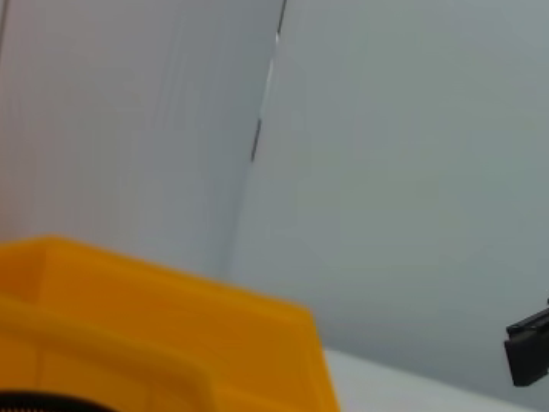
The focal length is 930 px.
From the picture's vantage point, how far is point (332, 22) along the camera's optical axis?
90.5 cm

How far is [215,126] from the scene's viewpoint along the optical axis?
843mm

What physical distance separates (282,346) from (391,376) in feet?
1.061

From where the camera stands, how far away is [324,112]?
917 millimetres

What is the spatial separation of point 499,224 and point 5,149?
499mm

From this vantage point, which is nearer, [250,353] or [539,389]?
[250,353]

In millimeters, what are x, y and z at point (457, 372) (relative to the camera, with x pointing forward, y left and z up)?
(922, -182, -167)

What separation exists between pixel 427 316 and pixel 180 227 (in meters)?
0.267

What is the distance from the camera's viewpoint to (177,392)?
1.430ft

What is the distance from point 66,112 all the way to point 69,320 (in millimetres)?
214

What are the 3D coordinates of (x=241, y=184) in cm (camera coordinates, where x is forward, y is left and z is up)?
(93.3, 3.3, 2.1)

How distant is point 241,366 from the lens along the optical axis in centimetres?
56.2

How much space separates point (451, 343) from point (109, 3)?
0.484 m

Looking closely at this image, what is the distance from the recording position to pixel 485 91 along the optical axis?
886 millimetres

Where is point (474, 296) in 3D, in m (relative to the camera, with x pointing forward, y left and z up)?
(0.910, -0.197, -0.089)

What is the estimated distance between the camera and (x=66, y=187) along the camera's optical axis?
652 mm

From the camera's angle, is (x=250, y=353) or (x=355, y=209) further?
(x=355, y=209)

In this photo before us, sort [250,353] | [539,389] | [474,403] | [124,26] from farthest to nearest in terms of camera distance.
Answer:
[539,389]
[474,403]
[124,26]
[250,353]

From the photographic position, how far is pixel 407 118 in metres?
0.902

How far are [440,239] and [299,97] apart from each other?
7.79 inches

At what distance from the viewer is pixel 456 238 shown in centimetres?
90.7

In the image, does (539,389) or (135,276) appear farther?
(539,389)

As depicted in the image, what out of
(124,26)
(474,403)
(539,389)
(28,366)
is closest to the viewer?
(28,366)
